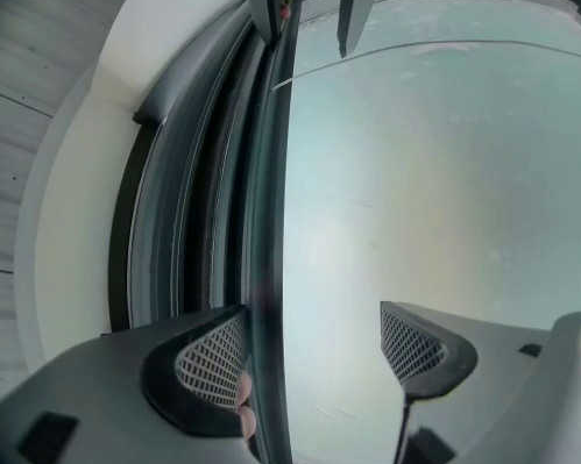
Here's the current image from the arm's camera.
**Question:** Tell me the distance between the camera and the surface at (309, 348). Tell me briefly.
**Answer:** Roughly 14.5 centimetres from the viewpoint.

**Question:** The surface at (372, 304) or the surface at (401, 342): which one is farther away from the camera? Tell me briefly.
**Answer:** The surface at (372, 304), I'd say.

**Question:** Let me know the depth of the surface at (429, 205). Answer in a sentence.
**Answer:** I'd estimate 10.8 centimetres.

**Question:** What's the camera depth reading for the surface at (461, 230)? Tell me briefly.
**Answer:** Roughly 9.3 centimetres.

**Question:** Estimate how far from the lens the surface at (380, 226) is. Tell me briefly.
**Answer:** Approximately 12.8 centimetres.

